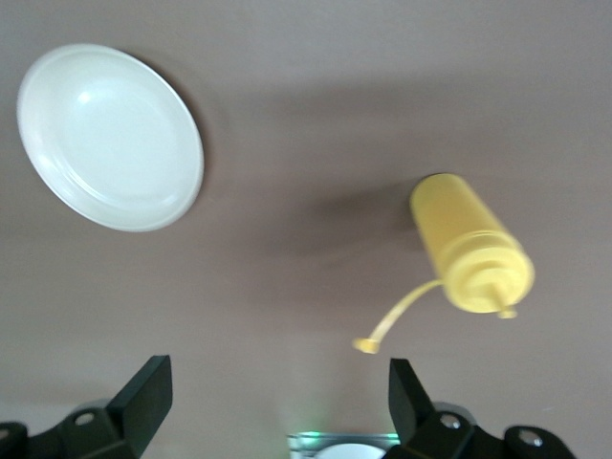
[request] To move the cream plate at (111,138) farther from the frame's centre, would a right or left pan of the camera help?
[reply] right
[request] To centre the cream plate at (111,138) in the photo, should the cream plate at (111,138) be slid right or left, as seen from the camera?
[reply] right
